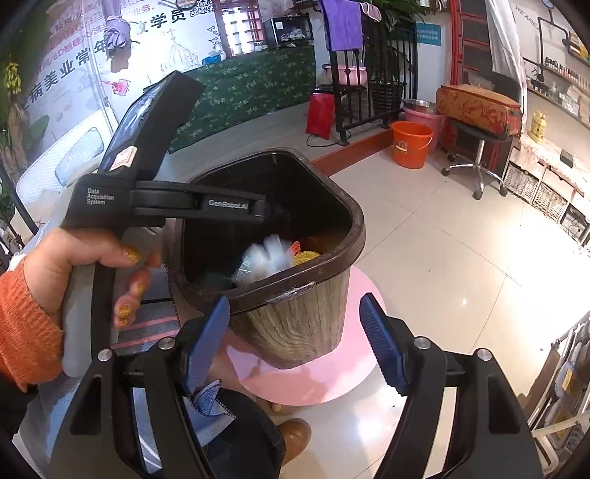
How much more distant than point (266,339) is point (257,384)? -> Looks like 11.7 cm.
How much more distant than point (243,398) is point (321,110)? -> Looks like 118.6 cm.
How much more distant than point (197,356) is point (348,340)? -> Looks like 36.1 cm.
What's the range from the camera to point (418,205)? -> 112.5 cm from the camera.
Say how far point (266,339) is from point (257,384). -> Roughly 20.3 cm.
